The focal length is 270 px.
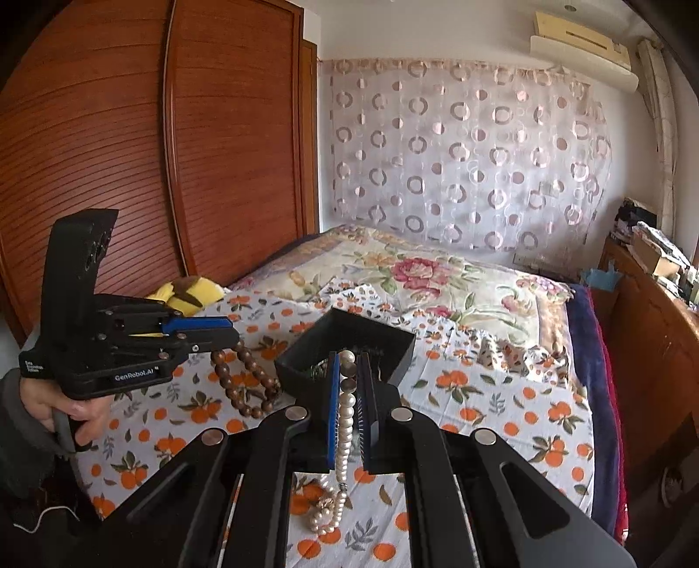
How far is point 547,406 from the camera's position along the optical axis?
0.268 meters

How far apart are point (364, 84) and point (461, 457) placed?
7.807 ft

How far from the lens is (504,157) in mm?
1494

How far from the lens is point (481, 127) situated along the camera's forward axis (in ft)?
4.810

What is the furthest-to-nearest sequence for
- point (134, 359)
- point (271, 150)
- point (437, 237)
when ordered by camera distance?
1. point (437, 237)
2. point (271, 150)
3. point (134, 359)

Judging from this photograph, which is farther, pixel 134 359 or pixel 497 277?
pixel 497 277

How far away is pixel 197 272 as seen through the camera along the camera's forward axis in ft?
3.054

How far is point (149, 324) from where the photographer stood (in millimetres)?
176

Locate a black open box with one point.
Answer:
(349, 344)

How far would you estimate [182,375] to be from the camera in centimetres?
32.9

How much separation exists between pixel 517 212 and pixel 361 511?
2060 mm

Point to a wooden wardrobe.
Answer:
(130, 153)

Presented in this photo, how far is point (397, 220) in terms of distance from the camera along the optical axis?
84.58 inches

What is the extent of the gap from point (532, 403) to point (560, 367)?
0.523 meters

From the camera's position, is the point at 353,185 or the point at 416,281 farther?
the point at 353,185

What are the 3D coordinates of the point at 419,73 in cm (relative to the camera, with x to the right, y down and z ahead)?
(53.0, -165.9, 145.1)

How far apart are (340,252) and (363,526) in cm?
117.7

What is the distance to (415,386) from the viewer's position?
1.067 feet

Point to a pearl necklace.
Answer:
(343, 432)

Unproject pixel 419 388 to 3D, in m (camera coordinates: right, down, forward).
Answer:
(0.091, 0.119, 0.322)
